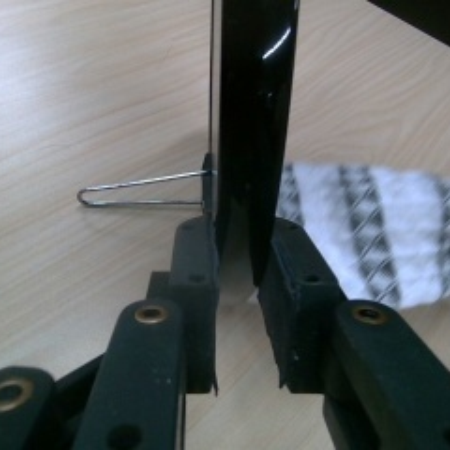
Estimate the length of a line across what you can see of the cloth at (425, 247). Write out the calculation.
Actual size ≈ 5.6 cm
Edge pixels: (420, 302), (432, 175)
Apparent size = √((432 − 420)² + (302 − 175)²) = 128 px
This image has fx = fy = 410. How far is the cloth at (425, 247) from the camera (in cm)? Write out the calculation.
Depth = focal length × actual size ÷ apparent size = 410 × 5.6 ÷ 128 = 17.9 cm
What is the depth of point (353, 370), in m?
0.06
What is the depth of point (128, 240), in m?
0.22
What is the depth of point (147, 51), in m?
0.34
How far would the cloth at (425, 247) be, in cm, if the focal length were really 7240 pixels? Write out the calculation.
Depth = focal length × actual size ÷ apparent size = 7240 × 5.6 ÷ 128 = 316.8 cm
